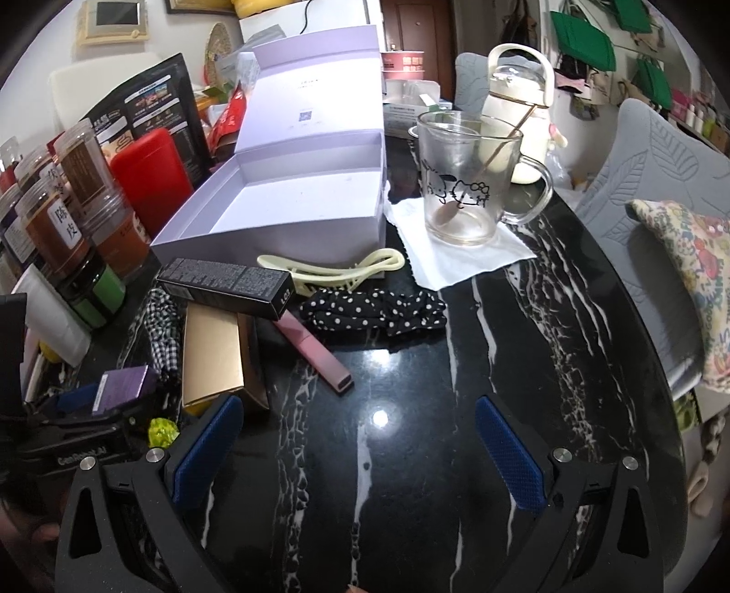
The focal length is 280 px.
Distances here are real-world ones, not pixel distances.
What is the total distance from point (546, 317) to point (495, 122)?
0.173 meters

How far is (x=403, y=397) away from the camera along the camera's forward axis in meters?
0.163

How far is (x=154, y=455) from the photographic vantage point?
0.062 metres

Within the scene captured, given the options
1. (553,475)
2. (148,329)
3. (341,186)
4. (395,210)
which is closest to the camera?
(553,475)

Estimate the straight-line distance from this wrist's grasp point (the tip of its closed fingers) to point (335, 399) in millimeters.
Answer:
45

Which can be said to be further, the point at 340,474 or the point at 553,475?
the point at 340,474

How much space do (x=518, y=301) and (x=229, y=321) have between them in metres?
0.211

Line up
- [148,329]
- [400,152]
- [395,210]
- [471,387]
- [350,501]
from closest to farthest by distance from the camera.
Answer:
[350,501] → [471,387] → [148,329] → [395,210] → [400,152]

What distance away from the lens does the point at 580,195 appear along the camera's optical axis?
1.253 meters

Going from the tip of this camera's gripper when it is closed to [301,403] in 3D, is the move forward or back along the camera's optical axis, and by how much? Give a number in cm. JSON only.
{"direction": "forward", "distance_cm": 3.9}

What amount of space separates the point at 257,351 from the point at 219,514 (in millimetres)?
117

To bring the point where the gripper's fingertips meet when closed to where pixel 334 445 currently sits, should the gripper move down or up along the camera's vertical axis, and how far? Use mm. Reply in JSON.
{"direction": "down", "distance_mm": 41}

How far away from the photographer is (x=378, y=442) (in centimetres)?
14.8

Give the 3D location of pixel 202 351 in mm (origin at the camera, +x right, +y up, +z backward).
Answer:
(-97, -25, -155)

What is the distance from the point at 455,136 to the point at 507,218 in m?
0.101

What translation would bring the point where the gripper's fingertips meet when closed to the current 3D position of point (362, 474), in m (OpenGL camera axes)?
(0.001, -0.054, -0.008)

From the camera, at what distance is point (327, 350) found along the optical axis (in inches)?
7.49

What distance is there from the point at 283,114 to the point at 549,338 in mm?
437

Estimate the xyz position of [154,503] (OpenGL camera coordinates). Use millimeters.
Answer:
(-51, -48, -43)

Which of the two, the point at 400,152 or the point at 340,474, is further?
the point at 400,152

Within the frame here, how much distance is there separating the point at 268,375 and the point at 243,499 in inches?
3.43

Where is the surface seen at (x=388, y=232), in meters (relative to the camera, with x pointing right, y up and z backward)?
(0.027, 0.075, -0.258)

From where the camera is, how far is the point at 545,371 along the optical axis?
0.516ft

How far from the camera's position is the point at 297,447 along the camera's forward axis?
15.0 centimetres

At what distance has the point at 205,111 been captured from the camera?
0.448 metres

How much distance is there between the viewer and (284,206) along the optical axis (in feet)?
1.034

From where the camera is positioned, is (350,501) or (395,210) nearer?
(350,501)
